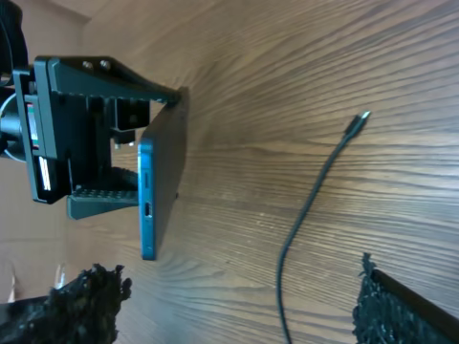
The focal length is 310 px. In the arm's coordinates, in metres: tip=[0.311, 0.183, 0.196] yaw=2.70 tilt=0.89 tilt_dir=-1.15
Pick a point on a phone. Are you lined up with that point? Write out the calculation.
Phone: at (163, 143)
Where the gripper would land if it went straight down: (421, 234)
Gap right in the picture: about -0.077 m
Gap up in the picture: about 0.057 m
Picture right, in the arm's axes = (cos(yaw), sin(yaw)) = (cos(2.70), sin(2.70)) = (-0.904, 0.427)
Picture up, in the arm's axes = (-sin(yaw), cos(yaw)) = (-0.427, -0.904)
Move = gap right * picture right + gap up * picture up = -0.077 * (-0.904, 0.427) + 0.057 * (-0.427, -0.904) = (0.045, -0.084) m
New position = tip + move = (0.311, 0.183) + (0.045, -0.084) = (0.356, 0.099) m
Distance to move = sqrt(0.045^2 + (-0.084)^2) = 0.095 m
Lined up (within 0.02 m)? 0.095 >= 0.02, so no
